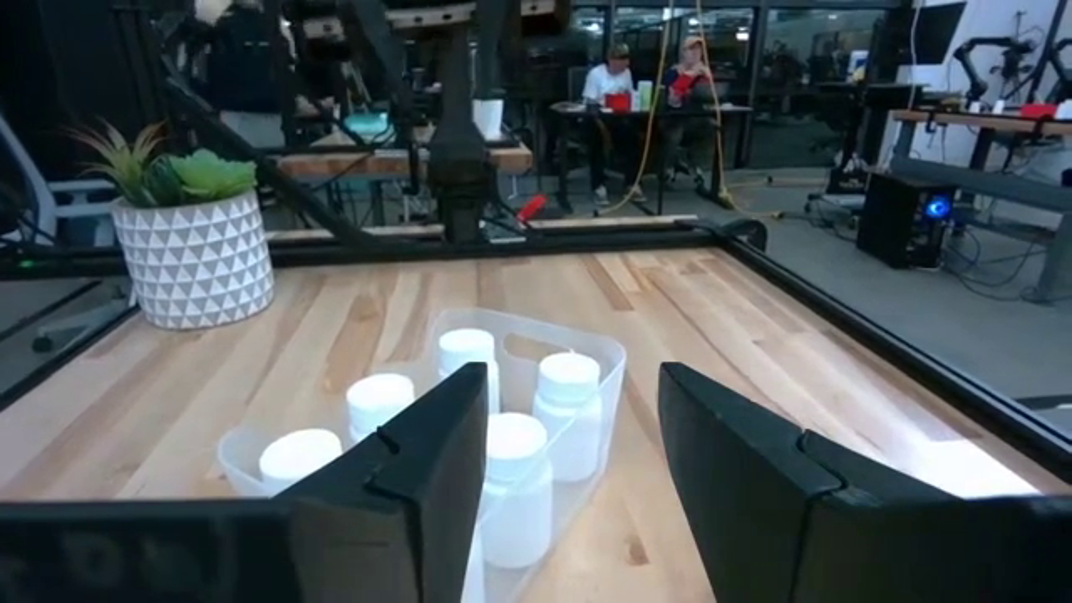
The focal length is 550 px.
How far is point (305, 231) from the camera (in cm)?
80.2
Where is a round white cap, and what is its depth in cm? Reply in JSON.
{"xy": [515, 429], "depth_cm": 26.8}
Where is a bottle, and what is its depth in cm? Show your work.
Location: (520, 491)
Edge pixels: (515, 414), (515, 568)
Size in the image = 568 - 414 = 154 px
Actual size ≈ 7.4 cm
Distance = focal length * actual size / size in the image = 550 * 7.4 / 154 = 26.4 cm
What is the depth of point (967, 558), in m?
0.04
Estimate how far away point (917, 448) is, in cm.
36.7
